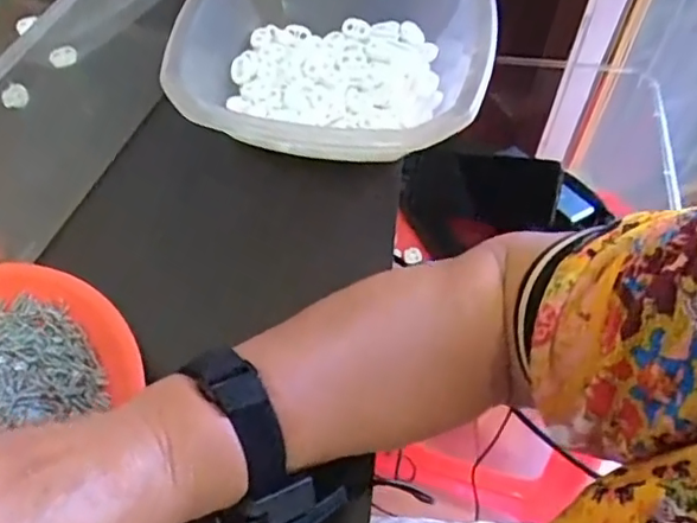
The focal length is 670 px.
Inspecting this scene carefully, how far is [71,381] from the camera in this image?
1.230 feet

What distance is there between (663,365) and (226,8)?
381 millimetres

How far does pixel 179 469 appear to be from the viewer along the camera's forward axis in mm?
268

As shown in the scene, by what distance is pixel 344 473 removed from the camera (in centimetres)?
34.5

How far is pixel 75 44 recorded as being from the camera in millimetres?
528

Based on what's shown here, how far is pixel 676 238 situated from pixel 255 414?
0.617ft

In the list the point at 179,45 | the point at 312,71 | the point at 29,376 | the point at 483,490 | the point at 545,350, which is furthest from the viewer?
the point at 483,490

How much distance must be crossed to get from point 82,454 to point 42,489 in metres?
0.023

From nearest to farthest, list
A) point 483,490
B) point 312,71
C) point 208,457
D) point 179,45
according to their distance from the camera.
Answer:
point 208,457
point 179,45
point 312,71
point 483,490

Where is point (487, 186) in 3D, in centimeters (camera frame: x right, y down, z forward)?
(15.8, -8.6, 78.3)

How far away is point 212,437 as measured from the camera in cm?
27.9

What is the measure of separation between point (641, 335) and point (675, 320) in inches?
0.65

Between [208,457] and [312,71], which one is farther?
[312,71]

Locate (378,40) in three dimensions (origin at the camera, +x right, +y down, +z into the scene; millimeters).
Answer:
(22, -167, 511)

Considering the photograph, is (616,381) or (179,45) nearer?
(616,381)

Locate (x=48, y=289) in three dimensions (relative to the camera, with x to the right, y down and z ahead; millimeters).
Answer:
(-180, 17, 391)

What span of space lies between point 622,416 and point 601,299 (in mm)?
50

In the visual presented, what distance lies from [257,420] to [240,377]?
0.020 metres

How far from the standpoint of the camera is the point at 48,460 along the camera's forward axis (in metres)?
0.243

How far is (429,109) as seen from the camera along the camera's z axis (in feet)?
1.536

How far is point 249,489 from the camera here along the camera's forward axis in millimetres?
287

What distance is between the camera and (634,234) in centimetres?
31.0

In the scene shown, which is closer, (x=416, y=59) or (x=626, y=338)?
(x=626, y=338)
